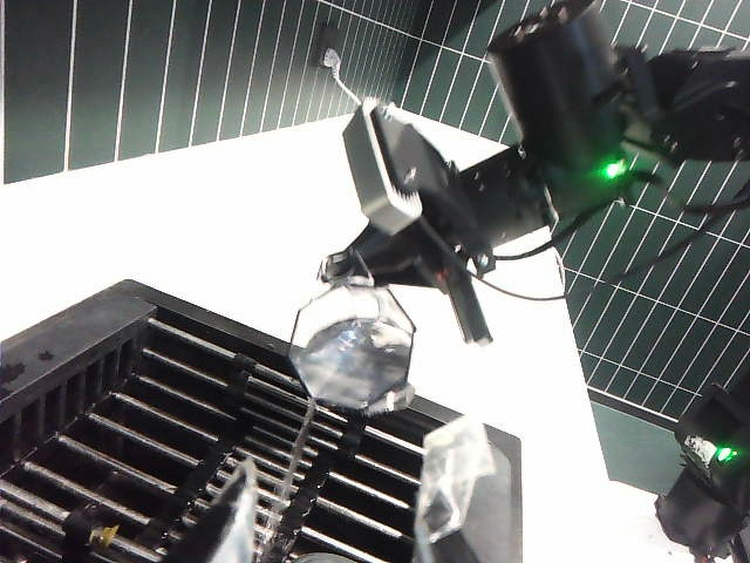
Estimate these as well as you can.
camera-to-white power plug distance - 115cm.
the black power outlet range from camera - 112cm.
